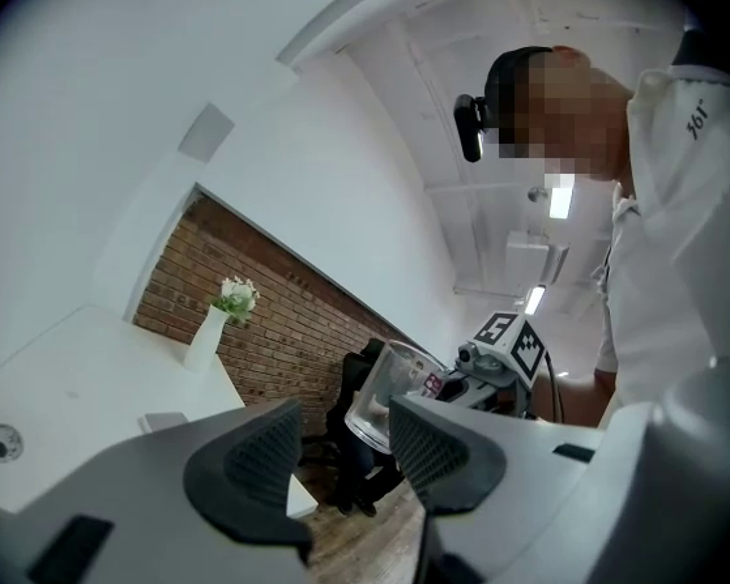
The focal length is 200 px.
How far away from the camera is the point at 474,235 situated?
266.7cm

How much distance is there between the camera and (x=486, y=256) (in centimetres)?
314.7

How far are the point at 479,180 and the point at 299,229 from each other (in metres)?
2.173

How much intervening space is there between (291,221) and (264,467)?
109.6 cm

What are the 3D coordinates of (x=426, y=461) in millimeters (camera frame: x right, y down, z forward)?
(26, 68, 62)

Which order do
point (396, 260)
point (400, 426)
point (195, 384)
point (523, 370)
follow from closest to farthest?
point (400, 426)
point (523, 370)
point (195, 384)
point (396, 260)

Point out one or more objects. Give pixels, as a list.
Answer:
- cup [387, 395]

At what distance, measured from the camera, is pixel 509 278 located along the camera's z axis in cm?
261.0

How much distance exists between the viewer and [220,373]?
58.1 centimetres

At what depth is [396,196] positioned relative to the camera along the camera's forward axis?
1.748m

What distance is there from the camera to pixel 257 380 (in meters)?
1.058

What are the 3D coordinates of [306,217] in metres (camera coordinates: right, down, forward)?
(-0.325, -0.425, 1.053)

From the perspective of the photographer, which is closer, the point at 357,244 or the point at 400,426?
the point at 400,426

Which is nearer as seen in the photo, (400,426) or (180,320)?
(400,426)

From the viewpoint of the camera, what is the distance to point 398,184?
1.767 metres

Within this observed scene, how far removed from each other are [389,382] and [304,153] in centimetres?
124.2

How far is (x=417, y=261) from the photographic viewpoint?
87.44 inches

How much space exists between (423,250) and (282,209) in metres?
1.803
